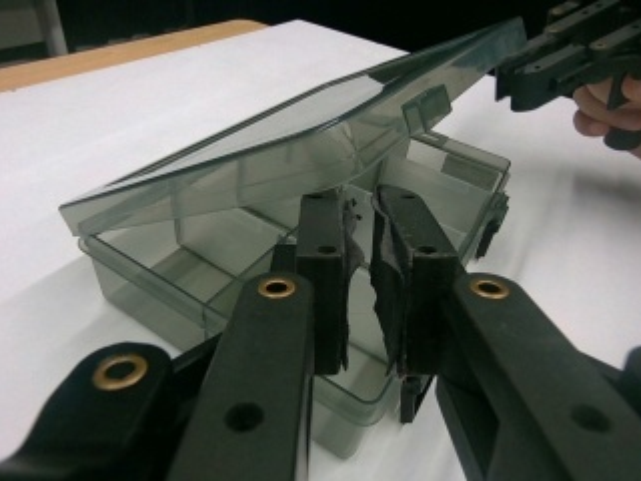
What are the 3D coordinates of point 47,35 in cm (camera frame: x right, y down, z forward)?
(-114.1, -85.8, 181.8)

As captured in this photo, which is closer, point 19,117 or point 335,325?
point 335,325

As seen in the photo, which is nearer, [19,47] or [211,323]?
[211,323]

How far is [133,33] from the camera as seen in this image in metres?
2.029

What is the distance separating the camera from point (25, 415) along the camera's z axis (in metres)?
0.152

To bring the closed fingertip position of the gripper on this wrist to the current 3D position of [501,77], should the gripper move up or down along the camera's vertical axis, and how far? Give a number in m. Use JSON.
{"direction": "up", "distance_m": 0.089}

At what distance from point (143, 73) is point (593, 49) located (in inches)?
14.15

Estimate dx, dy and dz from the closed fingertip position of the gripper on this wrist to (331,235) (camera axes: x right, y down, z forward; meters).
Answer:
(-0.010, -0.003, -0.034)

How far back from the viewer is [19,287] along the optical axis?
0.639 feet

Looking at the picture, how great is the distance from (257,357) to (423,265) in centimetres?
3.3

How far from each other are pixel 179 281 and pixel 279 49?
1.317 feet

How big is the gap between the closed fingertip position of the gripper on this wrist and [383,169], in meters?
0.147

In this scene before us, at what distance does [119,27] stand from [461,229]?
2.246 m

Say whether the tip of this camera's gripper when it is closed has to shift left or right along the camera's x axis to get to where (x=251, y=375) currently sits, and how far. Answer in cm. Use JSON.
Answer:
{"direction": "left", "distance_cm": 2.0}

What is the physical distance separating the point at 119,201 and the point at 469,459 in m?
0.128

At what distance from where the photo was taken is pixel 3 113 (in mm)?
309

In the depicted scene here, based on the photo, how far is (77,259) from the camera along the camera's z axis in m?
0.212

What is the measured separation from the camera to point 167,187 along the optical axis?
126mm

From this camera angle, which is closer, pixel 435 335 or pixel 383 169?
pixel 435 335

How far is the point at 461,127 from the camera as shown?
405 mm

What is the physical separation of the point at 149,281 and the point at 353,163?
0.325ft

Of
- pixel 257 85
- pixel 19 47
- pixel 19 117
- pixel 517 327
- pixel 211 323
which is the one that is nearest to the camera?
pixel 517 327

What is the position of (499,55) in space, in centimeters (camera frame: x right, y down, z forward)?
(8.1, -8.4, 19.5)

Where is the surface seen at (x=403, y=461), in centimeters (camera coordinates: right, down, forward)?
(3.0, 8.0, 15.5)

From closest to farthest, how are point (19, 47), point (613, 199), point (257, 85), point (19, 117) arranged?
point (19, 117) → point (613, 199) → point (257, 85) → point (19, 47)

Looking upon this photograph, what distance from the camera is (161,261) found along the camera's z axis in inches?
8.56

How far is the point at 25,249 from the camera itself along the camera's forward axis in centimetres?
21.3
